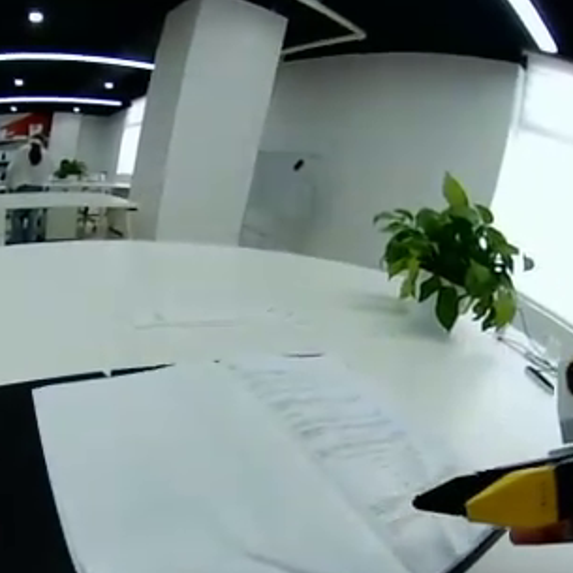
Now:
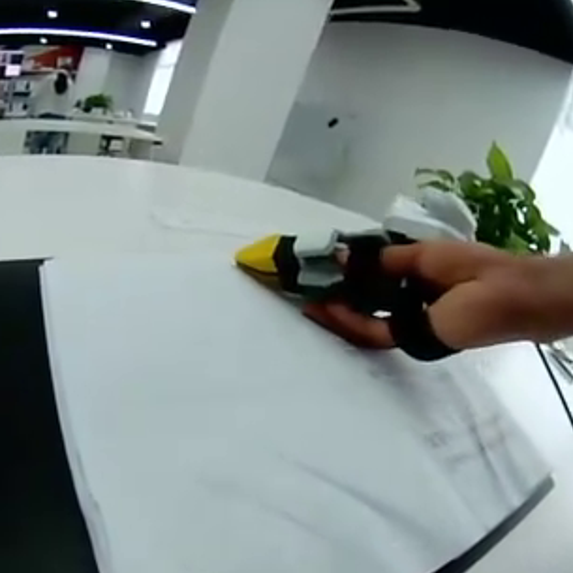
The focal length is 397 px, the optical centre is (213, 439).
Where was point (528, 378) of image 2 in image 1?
[500, 408]
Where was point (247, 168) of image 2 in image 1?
[219, 230]
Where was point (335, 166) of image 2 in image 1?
[305, 207]
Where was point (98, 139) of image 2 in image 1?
[75, 212]
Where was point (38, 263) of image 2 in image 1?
[31, 388]
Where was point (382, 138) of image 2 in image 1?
[347, 174]
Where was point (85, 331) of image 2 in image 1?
[78, 454]
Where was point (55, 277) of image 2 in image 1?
[47, 399]
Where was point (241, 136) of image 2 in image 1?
[212, 192]
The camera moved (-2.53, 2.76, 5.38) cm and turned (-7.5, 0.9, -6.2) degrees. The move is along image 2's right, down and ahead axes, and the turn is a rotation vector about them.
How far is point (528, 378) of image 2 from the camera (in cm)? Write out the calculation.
In image 1: (500, 408)
Lens distortion: too large to triangulate
Estimated depth: about 48.0 cm
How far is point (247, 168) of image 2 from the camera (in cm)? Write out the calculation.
In image 1: (219, 230)
Lens distortion: too large to triangulate
Estimated depth: about 247.3 cm
